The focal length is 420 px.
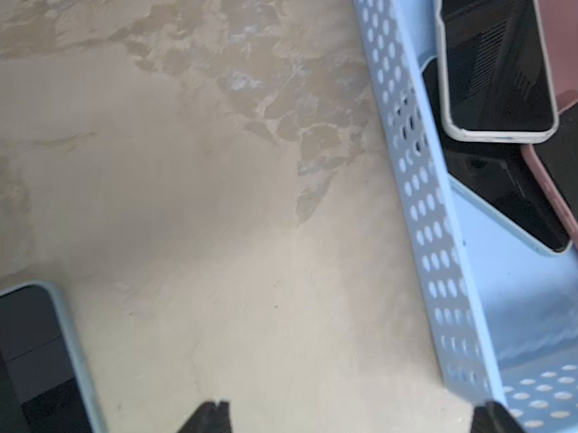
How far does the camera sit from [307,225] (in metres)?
0.266

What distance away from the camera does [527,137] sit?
25.7 centimetres

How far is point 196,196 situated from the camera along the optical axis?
26.5cm

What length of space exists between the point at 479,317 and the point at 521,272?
0.358 ft

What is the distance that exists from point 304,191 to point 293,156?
0.023 meters

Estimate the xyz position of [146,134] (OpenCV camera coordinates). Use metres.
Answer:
(-0.083, -0.047, 0.270)

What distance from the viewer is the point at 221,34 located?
286 millimetres

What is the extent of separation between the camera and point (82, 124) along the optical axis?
0.269 meters

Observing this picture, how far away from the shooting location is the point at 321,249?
0.263 metres

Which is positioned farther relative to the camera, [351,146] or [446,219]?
[351,146]

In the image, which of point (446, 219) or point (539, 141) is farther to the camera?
point (539, 141)

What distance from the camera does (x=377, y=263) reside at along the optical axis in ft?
0.865

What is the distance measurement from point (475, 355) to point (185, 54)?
0.239 m

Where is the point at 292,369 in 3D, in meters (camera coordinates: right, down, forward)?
(0.004, 0.081, 0.250)

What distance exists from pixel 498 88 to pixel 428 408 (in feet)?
0.647

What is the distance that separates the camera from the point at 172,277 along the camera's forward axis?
25.6 centimetres

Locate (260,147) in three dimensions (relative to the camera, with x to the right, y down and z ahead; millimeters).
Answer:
(-16, -42, 273)

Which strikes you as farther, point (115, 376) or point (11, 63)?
point (11, 63)

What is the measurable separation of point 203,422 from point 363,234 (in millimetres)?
188

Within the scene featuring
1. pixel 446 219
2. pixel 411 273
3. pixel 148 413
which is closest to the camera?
pixel 446 219

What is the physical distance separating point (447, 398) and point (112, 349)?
0.191m

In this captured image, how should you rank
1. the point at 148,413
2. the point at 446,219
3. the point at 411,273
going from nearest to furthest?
the point at 446,219
the point at 148,413
the point at 411,273

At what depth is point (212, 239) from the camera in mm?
261
